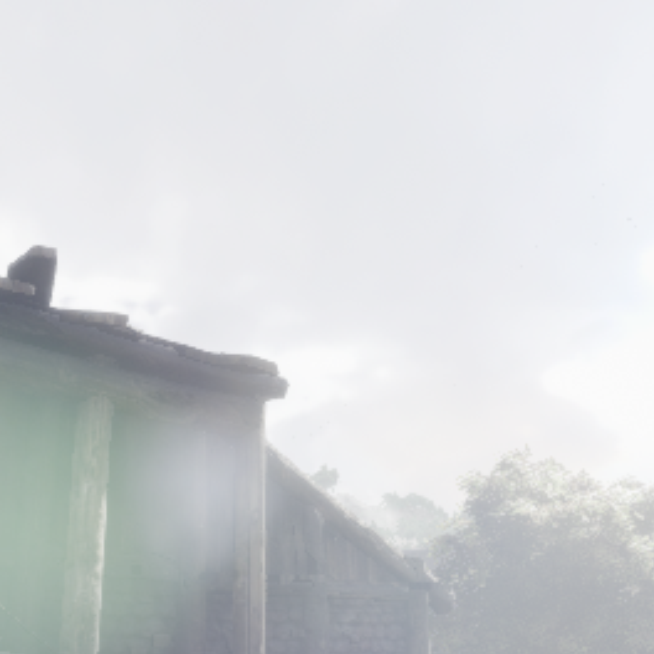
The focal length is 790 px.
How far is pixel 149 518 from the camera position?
11731mm

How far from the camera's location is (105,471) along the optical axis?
927cm

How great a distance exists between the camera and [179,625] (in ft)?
37.5

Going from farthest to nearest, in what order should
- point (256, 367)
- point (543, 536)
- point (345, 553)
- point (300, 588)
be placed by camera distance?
1. point (543, 536)
2. point (345, 553)
3. point (300, 588)
4. point (256, 367)

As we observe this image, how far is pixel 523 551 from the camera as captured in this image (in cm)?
2290

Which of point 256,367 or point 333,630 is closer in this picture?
point 256,367

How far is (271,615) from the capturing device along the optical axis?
1244cm

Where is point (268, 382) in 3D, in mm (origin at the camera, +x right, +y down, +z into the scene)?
(-798, 858, 10842)

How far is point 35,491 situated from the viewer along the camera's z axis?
35.0ft

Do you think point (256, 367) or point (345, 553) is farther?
point (345, 553)

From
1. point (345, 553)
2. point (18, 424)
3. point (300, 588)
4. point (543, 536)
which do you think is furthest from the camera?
point (543, 536)

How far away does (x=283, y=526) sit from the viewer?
43.3 ft

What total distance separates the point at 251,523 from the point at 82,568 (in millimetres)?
2362

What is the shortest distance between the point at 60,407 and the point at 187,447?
206 cm

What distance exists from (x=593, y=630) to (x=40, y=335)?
19.4m

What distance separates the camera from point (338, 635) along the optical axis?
43.1 feet

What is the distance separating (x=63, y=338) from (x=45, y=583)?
3.69 metres

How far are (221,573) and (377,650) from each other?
3.72m

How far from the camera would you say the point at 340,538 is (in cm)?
1385

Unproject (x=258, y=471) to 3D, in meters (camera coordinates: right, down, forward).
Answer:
(-0.93, 2.04, 10.54)

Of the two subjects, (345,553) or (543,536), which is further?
(543,536)

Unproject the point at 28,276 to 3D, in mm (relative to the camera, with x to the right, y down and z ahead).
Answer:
(-3206, -452, 8721)

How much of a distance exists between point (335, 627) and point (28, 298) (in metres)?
7.73
